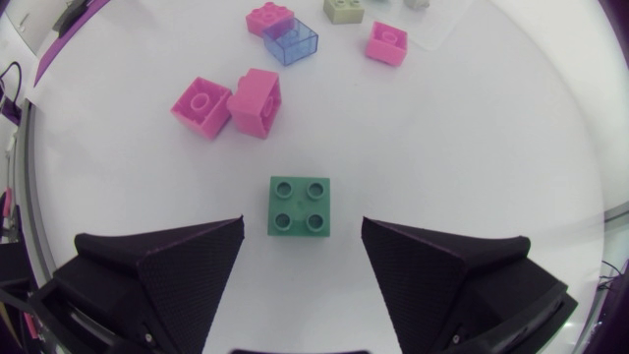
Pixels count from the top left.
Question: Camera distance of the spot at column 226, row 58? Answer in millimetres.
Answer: 168

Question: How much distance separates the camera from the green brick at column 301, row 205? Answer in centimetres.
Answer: 11.2

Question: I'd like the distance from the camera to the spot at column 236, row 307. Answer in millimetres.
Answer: 109

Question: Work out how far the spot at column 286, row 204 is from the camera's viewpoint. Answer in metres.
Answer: 0.112

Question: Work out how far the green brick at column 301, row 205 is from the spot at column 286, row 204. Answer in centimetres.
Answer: 0.7

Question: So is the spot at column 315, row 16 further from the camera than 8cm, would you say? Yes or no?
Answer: Yes

